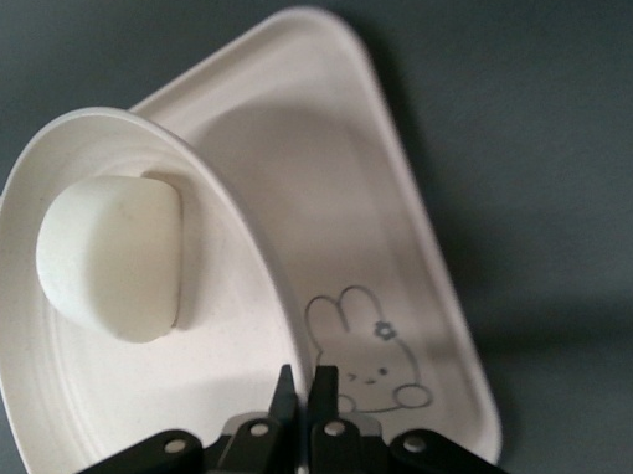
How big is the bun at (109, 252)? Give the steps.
Actual size ≈ 5.7 cm
Opposite edges: (109, 176), (109, 335)
Size in the image = 335 - 176 = 159 px
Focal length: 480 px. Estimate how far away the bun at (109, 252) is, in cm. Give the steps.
Distance from the camera = focal length * actual size / size in the image = 480 * 5.7 / 159 = 17.2 cm
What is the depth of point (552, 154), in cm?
18.1
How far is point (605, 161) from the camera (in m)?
0.17
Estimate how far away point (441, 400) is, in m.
0.22
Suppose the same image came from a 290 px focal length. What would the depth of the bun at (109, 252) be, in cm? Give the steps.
Distance from the camera = focal length * actual size / size in the image = 290 * 5.7 / 159 = 10.4 cm
